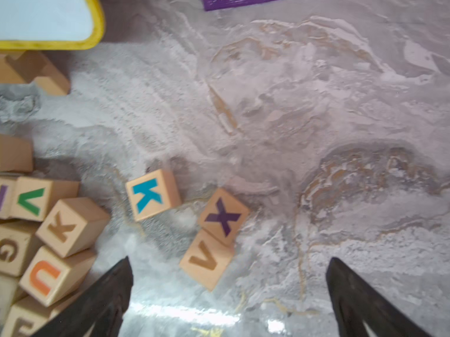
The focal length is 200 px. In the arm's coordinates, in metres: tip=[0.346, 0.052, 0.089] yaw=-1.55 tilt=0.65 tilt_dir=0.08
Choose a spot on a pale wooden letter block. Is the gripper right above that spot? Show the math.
Pale wooden letter block: at (76, 221)
Where the gripper would land: (230, 246)
Offset right in the picture ≈ -0.116 m
Offset up in the picture ≈ 0.015 m
Picture right, in the arm's axes = (cos(yaw), sin(yaw)) = (cos(-1.55), sin(-1.55)) = (0.021, -1.000)
Picture up, in the arm's axes = (-sin(yaw), cos(yaw)) = (1.000, 0.021)
Move = offset right · picture right + offset up · picture up = -0.116 · (0.021, -1.000) + 0.015 · (1.000, 0.021) = (0.013, 0.116) m
New position = tip + move = (0.346, 0.052) + (0.013, 0.116) = (0.359, 0.168) m
Length of the move = √(0.013² + 0.116²) = 0.117 m
Lined up (within 0.02 m)? 0.117 ≥ 0.02, so no
